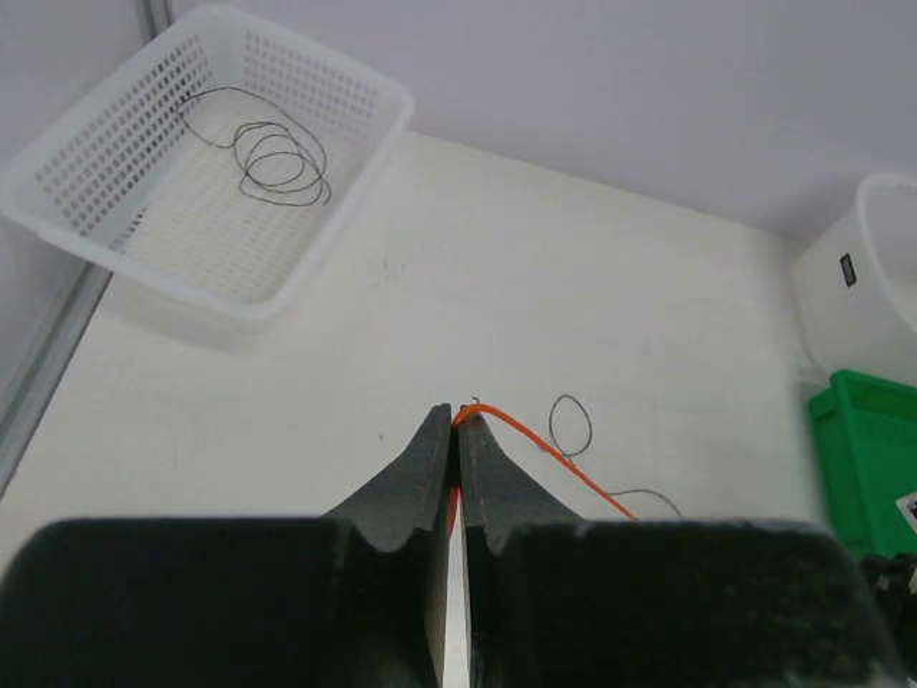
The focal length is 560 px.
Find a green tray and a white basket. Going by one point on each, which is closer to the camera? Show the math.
Green tray: at (874, 436), depth: about 69.2 cm
White basket: at (116, 187), depth: about 58.6 cm
Comparison: 58.6 < 69.2
Closer: white basket
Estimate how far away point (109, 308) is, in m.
0.560
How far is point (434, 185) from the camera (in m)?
0.726
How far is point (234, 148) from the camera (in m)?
0.674
